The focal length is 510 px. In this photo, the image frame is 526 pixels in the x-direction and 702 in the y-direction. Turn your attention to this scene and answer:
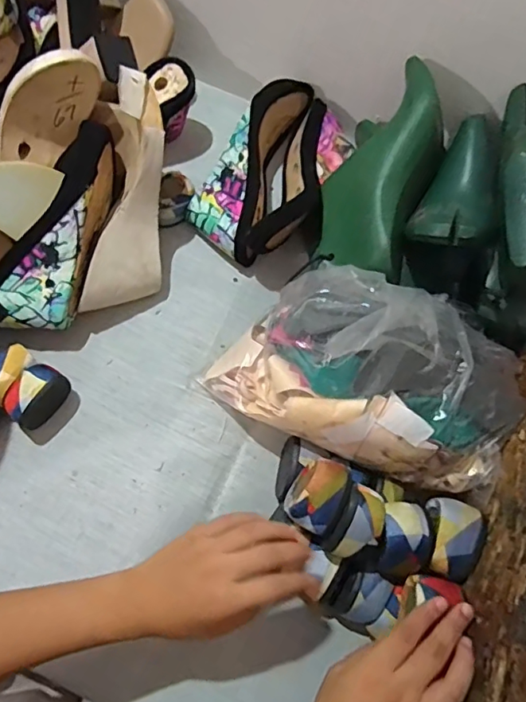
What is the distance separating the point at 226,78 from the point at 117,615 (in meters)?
0.584

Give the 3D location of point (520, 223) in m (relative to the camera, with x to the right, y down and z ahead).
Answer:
(0.207, -0.104, 0.450)

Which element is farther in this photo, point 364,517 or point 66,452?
point 66,452

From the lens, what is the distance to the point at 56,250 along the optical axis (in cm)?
48.5

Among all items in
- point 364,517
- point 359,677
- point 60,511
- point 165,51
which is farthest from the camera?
point 165,51

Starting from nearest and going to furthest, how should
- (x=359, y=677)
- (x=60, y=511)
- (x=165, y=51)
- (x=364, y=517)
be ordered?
(x=359, y=677)
(x=364, y=517)
(x=60, y=511)
(x=165, y=51)

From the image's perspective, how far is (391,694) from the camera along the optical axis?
368 mm

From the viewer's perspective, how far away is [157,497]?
49.7cm

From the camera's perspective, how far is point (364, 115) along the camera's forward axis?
2.074 feet

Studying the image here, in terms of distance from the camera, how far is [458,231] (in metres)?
0.468

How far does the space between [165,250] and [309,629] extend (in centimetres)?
41.7

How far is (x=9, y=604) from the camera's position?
1.100ft

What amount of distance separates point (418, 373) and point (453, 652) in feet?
0.678

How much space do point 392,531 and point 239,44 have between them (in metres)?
0.538

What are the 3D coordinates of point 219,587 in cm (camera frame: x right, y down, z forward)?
(-3.3, 17.3, 37.3)

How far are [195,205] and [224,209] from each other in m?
0.039

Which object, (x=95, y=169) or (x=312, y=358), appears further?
(x=95, y=169)

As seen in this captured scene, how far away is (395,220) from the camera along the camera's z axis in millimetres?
510

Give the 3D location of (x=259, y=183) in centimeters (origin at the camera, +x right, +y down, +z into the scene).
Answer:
(-0.7, -18.6, 57.5)

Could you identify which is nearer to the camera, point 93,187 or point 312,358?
point 312,358

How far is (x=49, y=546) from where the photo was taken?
0.470 meters

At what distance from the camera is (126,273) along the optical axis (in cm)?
52.0

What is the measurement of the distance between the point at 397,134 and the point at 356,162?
4.6 centimetres
